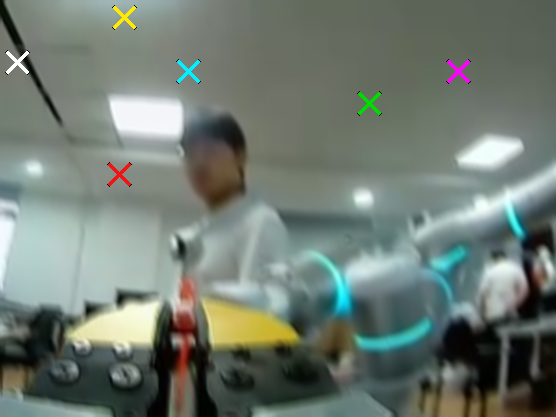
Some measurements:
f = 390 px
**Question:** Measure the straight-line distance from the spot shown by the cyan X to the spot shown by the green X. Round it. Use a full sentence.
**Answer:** Measured in 3D, the distance from the spot shown by the cyan X to the spot shown by the green X is 1.4 metres.

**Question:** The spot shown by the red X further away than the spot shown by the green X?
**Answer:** yes

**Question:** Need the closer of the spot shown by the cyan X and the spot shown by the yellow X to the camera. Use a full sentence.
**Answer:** For the spot shown by the cyan X versus the spot shown by the yellow X, closer to the camera is the spot shown by the yellow X.

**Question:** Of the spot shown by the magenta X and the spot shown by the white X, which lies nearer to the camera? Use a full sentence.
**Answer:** The spot shown by the magenta X and the spot shown by the white X differ in depth, and the closer of them is the spot shown by the white X.

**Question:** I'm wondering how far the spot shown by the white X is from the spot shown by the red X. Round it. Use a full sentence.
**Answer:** In the real scene, the spot shown by the red X and the spot shown by the white X are separated by 2.1 metres, point to point.

